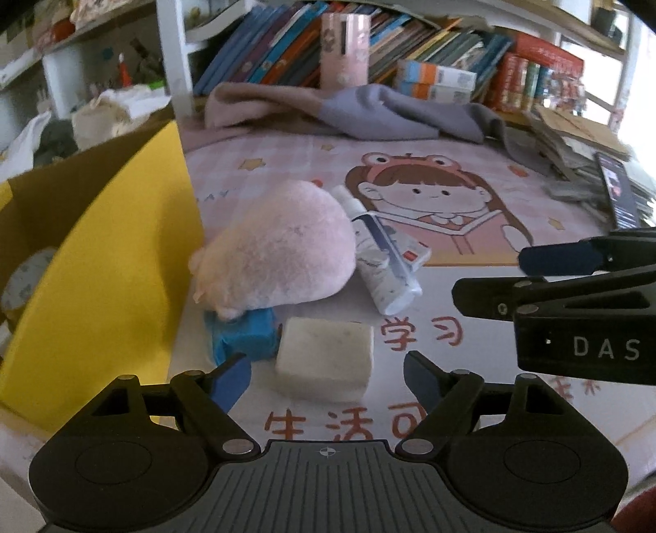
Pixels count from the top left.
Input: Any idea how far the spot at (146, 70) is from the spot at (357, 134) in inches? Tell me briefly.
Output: Close to 22.8 in.
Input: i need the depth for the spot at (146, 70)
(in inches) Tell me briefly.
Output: The spot at (146, 70) sits about 20.0 in away.
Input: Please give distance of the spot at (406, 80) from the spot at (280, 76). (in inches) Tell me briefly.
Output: Around 9.5 in.
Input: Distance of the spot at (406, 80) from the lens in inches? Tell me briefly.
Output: Close to 17.5 in.
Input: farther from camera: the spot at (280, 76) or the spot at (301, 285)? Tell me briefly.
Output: The spot at (280, 76) is farther.
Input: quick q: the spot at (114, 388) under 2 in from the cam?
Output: no
